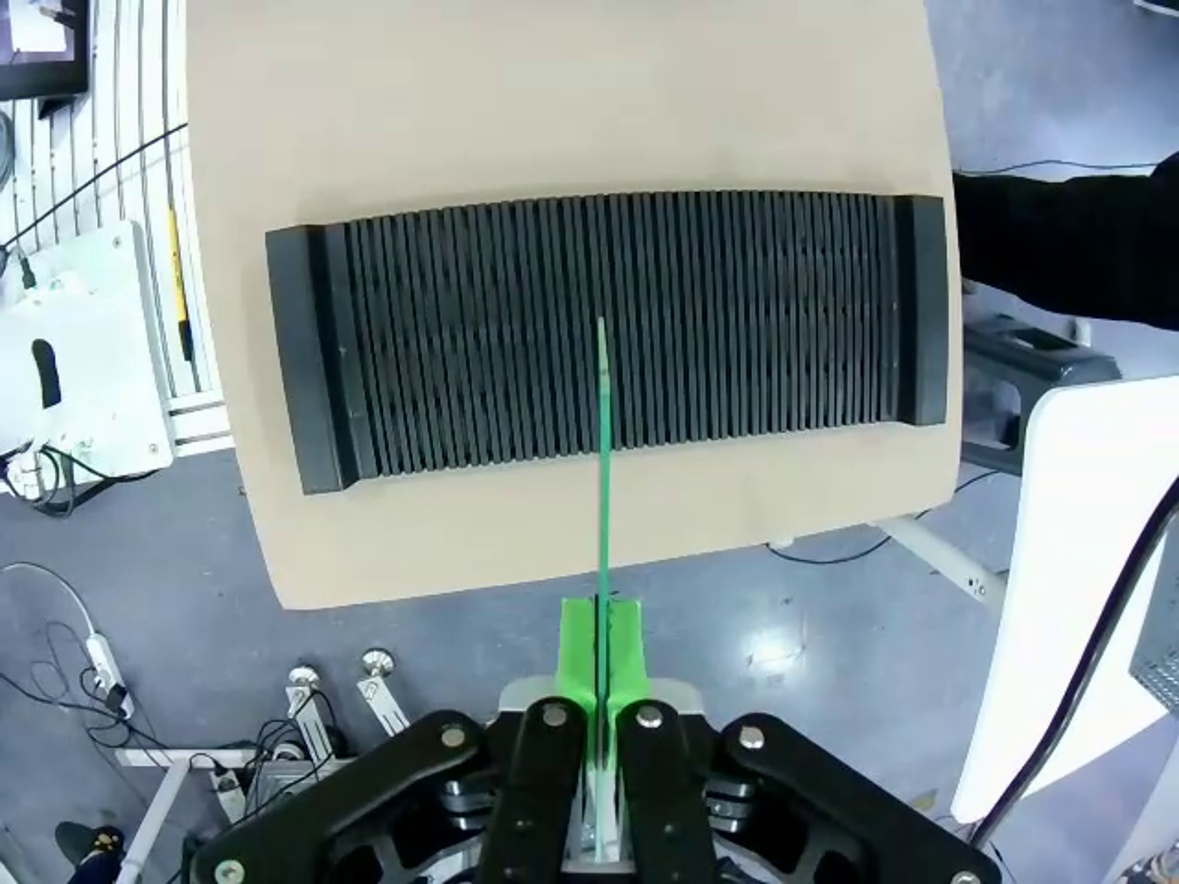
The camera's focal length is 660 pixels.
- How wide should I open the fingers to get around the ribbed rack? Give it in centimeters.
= 17.7
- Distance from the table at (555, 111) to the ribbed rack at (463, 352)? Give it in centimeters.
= 18.3
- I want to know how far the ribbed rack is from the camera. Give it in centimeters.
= 43.3
